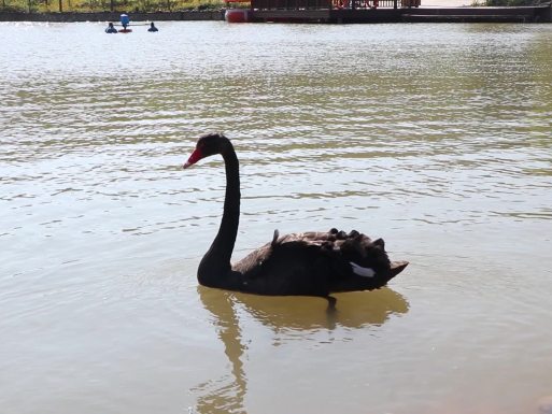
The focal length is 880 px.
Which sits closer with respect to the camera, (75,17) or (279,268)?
(279,268)

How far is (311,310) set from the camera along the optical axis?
20.7 feet

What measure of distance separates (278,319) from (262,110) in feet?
33.8

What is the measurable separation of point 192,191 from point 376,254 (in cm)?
412

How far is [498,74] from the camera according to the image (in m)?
22.2

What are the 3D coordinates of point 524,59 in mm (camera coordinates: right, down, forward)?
(7626, -4523, 26849)

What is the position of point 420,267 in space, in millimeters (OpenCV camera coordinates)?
(1158, 484, 7051)

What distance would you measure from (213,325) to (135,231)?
93.4 inches

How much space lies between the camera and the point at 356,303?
6.45 meters

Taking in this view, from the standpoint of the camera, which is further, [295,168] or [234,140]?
[234,140]

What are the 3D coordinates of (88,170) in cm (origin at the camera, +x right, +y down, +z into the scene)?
(-231, -45, 1094)

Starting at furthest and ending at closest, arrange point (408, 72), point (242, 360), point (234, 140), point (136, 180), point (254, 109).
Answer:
point (408, 72) > point (254, 109) > point (234, 140) > point (136, 180) > point (242, 360)

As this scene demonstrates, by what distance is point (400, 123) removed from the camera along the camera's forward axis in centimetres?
1419

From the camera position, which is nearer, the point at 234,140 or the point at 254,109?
the point at 234,140

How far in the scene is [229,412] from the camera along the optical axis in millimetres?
4777

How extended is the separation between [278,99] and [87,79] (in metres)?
7.26

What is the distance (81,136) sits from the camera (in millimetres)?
13548

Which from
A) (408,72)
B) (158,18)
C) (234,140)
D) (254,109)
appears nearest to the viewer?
(234,140)

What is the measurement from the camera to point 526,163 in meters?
10.8

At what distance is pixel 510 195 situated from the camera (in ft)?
30.3

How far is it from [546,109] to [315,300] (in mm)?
10631

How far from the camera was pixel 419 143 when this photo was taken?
12344 millimetres

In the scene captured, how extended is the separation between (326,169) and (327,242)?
470cm
